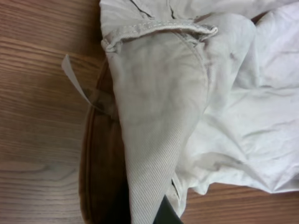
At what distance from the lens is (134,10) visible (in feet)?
0.951

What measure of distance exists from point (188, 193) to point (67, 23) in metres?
0.326

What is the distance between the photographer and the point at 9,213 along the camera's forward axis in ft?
0.901

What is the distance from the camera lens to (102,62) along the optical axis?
28.6 cm

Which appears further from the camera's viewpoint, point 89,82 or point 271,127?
point 271,127

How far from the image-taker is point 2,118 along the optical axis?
260mm

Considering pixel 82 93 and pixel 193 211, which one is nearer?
pixel 82 93

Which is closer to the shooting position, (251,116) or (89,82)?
(89,82)

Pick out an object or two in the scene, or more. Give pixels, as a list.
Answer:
- cloth (159, 118)

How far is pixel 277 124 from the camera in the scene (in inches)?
14.86

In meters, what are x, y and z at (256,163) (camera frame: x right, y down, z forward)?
(0.192, 0.092, 0.368)

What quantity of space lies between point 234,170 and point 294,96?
18.1cm

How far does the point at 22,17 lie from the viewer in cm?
25.4

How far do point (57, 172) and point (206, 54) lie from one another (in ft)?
0.888

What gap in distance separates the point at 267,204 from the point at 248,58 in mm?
284

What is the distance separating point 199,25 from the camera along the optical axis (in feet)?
0.908

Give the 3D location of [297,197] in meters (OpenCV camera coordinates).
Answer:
(0.298, 0.173, 0.416)

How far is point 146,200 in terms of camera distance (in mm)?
67
